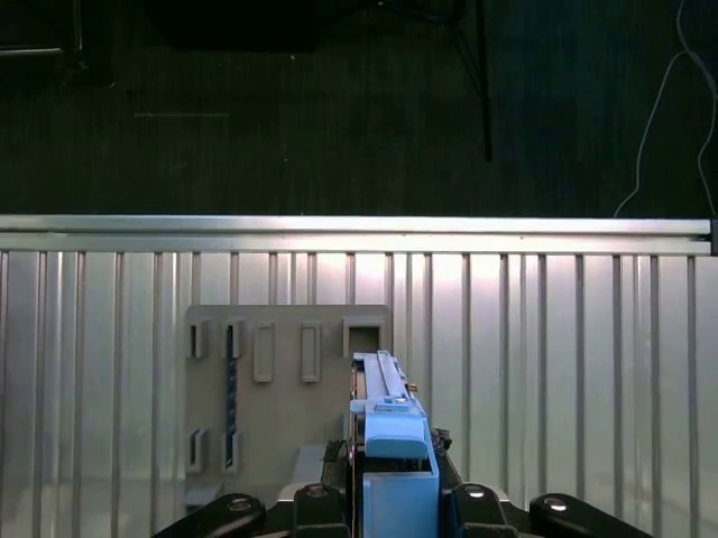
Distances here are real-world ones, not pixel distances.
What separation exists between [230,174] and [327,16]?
0.523 metres

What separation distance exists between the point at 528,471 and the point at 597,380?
0.386 feet

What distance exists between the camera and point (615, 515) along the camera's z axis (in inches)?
17.91

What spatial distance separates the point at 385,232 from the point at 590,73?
1.208 metres

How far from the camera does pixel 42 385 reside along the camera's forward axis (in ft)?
1.479

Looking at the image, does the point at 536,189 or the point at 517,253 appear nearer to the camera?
the point at 517,253

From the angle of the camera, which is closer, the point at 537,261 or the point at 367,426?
the point at 367,426

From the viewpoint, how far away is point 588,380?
1.500ft

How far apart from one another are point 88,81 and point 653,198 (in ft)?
5.517

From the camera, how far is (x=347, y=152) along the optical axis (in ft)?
4.156

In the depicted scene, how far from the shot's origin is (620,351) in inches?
18.06

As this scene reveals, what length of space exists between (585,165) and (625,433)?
41.16 inches

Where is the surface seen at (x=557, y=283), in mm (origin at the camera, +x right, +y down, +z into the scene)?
(207, 8, 460)

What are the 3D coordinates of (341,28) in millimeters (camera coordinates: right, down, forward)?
(-45, -710, 1270)

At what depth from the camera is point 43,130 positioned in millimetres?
1261

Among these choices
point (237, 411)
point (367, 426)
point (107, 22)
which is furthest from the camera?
point (107, 22)

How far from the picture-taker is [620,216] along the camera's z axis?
129.5 centimetres

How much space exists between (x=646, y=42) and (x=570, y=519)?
1646 mm

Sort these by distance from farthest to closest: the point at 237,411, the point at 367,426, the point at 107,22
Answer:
the point at 107,22, the point at 237,411, the point at 367,426

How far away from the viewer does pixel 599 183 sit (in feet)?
4.252

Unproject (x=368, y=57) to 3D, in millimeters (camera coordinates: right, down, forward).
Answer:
(32, -626, 1271)

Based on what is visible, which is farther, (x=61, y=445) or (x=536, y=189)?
(x=536, y=189)

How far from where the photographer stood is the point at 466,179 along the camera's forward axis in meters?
1.277
